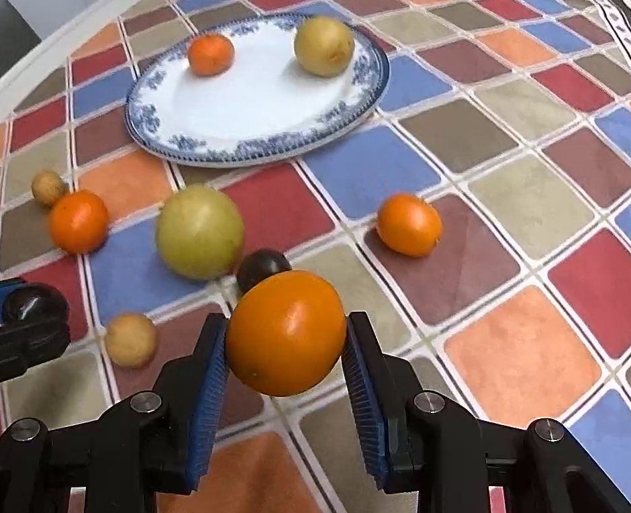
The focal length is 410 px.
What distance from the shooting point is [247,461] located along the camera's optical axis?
0.547ft

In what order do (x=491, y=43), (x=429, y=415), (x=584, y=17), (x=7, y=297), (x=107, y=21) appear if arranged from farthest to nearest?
(x=107, y=21)
(x=584, y=17)
(x=491, y=43)
(x=7, y=297)
(x=429, y=415)

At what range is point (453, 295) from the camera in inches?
8.07

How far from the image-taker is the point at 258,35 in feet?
1.161

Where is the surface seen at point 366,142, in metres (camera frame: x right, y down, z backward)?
(0.035, -0.076, -0.269)

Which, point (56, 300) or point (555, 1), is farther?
point (555, 1)

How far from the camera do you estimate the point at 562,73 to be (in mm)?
309

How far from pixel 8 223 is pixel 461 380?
322 millimetres

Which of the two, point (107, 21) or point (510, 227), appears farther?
point (107, 21)

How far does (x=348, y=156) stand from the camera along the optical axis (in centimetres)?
26.3

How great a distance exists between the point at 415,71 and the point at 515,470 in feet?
1.040

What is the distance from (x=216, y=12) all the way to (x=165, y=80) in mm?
162

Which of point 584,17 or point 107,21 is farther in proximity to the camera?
point 107,21

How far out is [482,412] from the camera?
17.1 centimetres

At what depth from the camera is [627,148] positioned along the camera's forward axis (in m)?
0.255

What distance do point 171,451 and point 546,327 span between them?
0.190m

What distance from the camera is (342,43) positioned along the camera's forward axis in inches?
11.12

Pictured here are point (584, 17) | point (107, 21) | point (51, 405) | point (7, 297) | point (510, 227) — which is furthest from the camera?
point (107, 21)

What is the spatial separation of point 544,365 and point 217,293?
6.82 inches

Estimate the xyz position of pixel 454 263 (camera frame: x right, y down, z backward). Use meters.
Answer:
(0.075, 0.005, -0.215)

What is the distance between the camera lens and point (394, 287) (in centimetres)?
21.0

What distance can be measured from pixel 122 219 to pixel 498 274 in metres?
0.229

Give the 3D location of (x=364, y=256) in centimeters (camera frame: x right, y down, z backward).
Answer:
(2.6, 0.0, -22.1)
